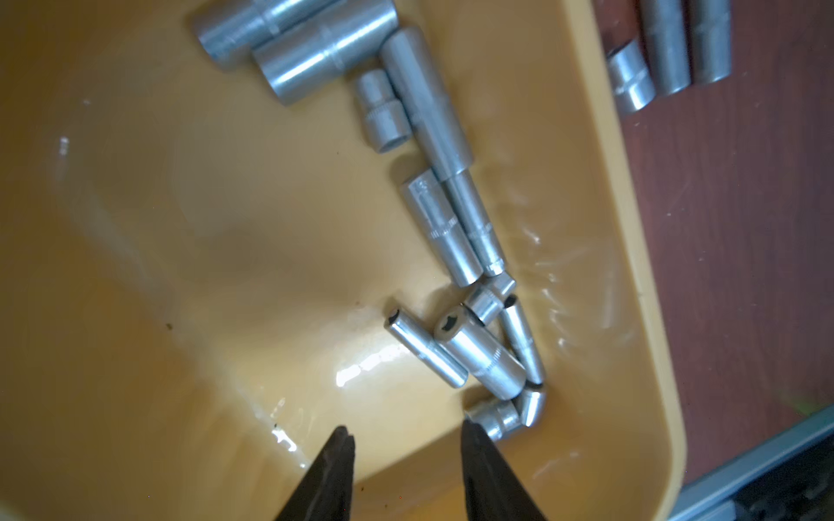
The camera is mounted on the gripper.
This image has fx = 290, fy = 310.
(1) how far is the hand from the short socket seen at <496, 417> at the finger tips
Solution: The fingertips are 7.7 centimetres from the short socket seen at <496, 417>.
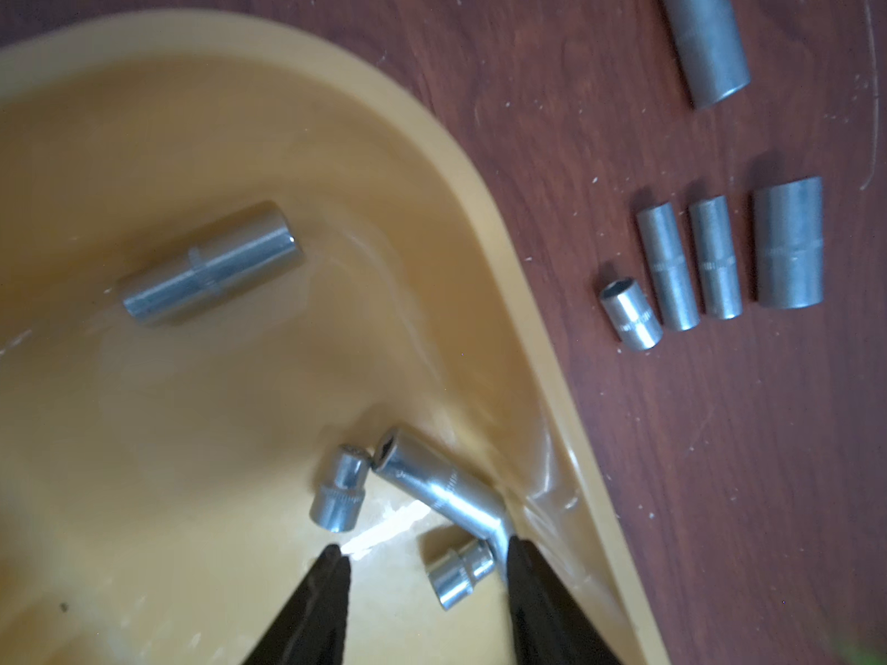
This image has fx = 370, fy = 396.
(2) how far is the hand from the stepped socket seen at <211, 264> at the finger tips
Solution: The fingertips are 9.6 centimetres from the stepped socket seen at <211, 264>.
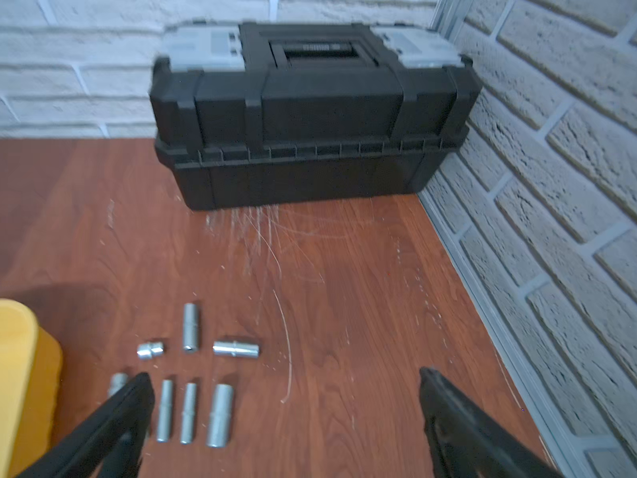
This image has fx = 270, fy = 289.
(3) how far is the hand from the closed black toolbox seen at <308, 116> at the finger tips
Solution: The fingertips are 28.5 centimetres from the closed black toolbox seen at <308, 116>.
